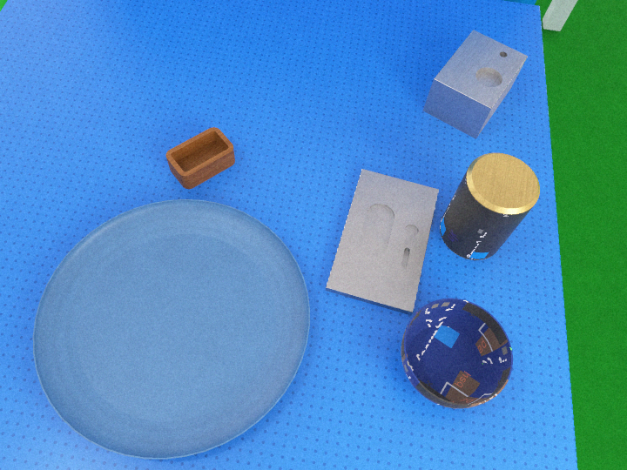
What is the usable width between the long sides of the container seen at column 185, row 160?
33 millimetres
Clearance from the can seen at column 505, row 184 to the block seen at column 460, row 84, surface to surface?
106 millimetres
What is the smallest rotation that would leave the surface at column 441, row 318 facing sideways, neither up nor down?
24°
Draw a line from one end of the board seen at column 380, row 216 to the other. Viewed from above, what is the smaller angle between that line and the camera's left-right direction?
74°
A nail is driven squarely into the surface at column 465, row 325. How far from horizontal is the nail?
25°
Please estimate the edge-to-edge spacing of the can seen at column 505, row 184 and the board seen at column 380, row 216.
10 millimetres
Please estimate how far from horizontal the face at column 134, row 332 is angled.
0°
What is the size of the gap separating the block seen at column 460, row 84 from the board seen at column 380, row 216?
105 millimetres
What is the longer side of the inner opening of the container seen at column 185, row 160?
61 millimetres
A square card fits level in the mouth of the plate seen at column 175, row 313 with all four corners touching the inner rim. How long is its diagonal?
270 millimetres
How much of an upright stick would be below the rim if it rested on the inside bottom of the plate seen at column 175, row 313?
18 millimetres
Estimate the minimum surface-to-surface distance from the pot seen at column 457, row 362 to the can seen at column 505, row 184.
72 millimetres
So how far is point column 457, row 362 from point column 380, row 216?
184 millimetres
